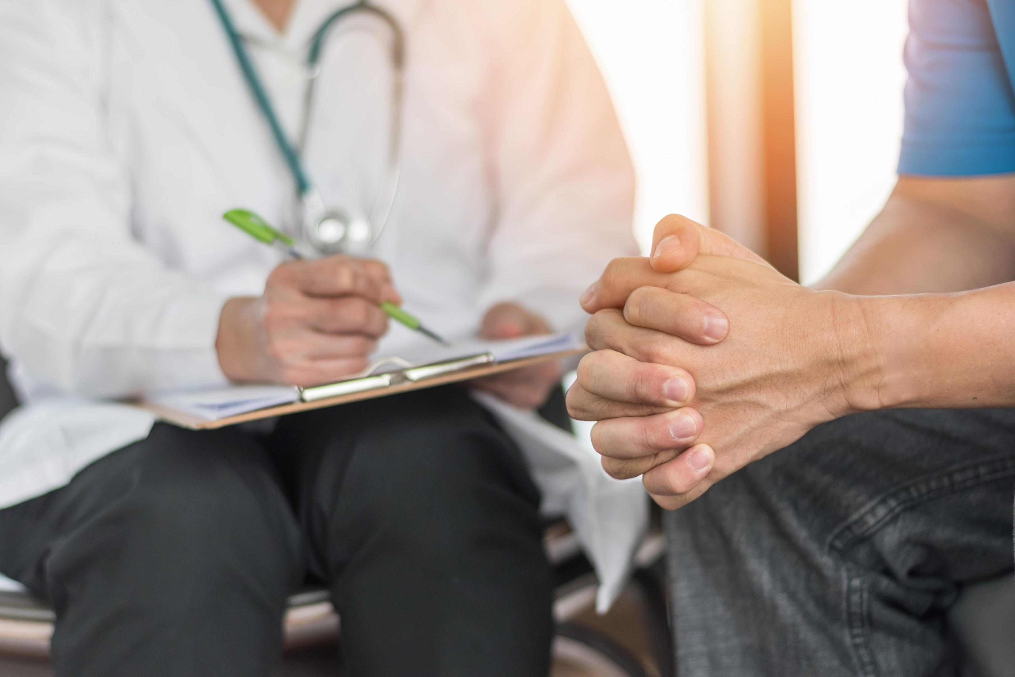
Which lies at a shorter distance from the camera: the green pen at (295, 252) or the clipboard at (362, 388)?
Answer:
The clipboard.
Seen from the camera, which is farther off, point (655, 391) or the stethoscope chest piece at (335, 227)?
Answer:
The stethoscope chest piece at (335, 227).
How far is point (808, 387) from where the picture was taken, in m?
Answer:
0.570 m.
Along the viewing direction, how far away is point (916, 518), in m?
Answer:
0.615 m.
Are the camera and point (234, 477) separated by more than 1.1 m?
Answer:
Nope.
